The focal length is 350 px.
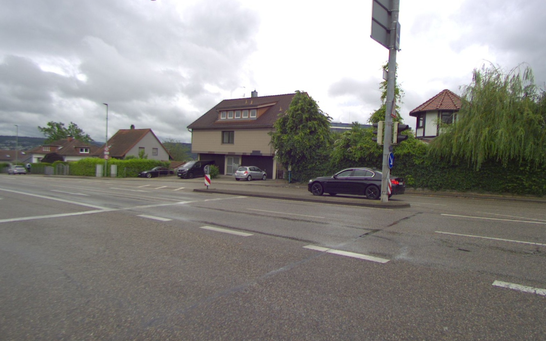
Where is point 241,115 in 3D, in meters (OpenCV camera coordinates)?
(-3.71, -6.26, 41.51)

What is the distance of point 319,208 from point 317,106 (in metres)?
20.8

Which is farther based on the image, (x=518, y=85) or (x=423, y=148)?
(x=423, y=148)

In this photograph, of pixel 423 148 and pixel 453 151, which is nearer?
pixel 453 151

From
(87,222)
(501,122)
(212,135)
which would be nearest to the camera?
(87,222)

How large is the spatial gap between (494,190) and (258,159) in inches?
965

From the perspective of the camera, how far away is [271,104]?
136ft

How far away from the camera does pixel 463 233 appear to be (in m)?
7.44

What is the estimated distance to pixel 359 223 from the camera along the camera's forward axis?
28.5 ft

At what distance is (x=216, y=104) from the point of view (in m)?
49.5

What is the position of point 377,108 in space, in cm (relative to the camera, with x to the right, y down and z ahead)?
(771, -440, 2561)

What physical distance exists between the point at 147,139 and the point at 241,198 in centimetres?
4293

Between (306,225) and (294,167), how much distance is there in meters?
22.0

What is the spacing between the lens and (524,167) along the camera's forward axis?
1938 centimetres

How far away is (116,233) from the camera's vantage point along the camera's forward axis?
7462 mm

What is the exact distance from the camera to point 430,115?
94.2ft

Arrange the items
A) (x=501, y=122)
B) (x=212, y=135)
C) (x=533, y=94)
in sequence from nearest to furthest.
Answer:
(x=501, y=122)
(x=533, y=94)
(x=212, y=135)

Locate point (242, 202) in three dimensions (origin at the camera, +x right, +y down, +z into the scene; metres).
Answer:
(-1.17, 1.17, 13.29)

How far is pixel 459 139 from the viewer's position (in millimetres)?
20890

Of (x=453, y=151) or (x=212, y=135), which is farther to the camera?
(x=212, y=135)

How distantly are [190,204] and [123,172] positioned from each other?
32.8m

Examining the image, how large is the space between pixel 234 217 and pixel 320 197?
5.72 m

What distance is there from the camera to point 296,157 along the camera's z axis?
29308 millimetres
